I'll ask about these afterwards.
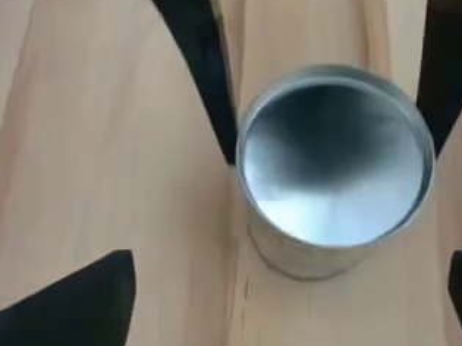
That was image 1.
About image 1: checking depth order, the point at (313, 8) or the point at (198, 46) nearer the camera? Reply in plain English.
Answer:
Of the point at (313, 8) and the point at (198, 46), the camera is closer to the point at (198, 46).
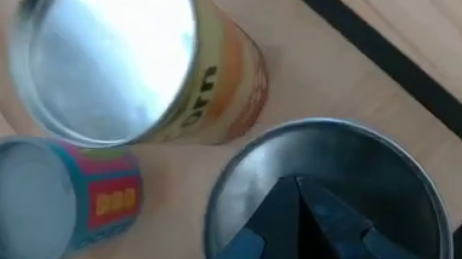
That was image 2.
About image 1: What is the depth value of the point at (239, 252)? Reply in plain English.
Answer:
The z-distance from the camera to the point at (239, 252) is 253mm.
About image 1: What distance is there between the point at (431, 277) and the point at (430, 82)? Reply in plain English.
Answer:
distance from the point at (431, 277) to the point at (430, 82) is roughly 122mm
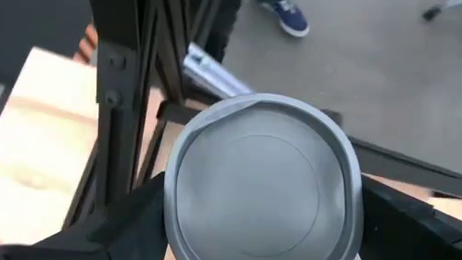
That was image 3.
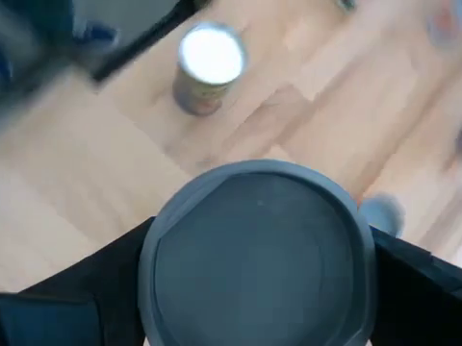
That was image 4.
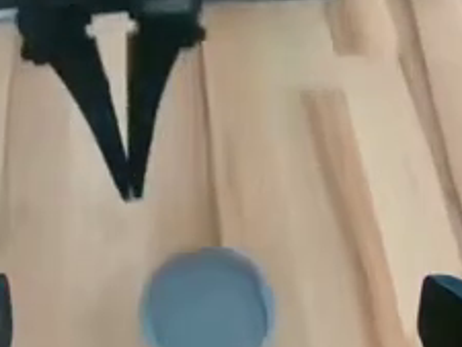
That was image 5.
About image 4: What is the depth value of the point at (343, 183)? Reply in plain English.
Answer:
The point at (343, 183) appears at a camera distance of 435mm.
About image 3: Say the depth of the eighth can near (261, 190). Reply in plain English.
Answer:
The distance from the camera to the eighth can near (261, 190) comes out to 101mm.
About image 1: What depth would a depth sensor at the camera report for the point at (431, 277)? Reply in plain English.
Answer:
Along the camera's viewing axis, the point at (431, 277) is 245mm out.
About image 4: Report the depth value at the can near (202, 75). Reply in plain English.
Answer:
The range from the camera to the can near (202, 75) is 300mm.
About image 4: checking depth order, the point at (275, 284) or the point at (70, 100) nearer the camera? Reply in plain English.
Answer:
Depth-wise, of the point at (275, 284) and the point at (70, 100), the nearer is the point at (275, 284).
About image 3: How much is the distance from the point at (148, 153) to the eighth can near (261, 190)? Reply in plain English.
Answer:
The Euclidean distance from the point at (148, 153) to the eighth can near (261, 190) measures 234mm.
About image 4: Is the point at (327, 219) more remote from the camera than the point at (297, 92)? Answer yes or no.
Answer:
No.
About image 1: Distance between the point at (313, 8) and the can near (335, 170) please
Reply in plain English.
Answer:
The direct distance between the point at (313, 8) and the can near (335, 170) works out to 189mm.
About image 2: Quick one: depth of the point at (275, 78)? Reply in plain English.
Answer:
Seen from the camera, the point at (275, 78) lies at a depth of 208mm.
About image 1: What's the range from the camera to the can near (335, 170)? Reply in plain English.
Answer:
In camera coordinates, the can near (335, 170) has a depth of 161mm.
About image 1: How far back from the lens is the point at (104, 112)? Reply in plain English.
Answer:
The point at (104, 112) sits 288mm from the camera.
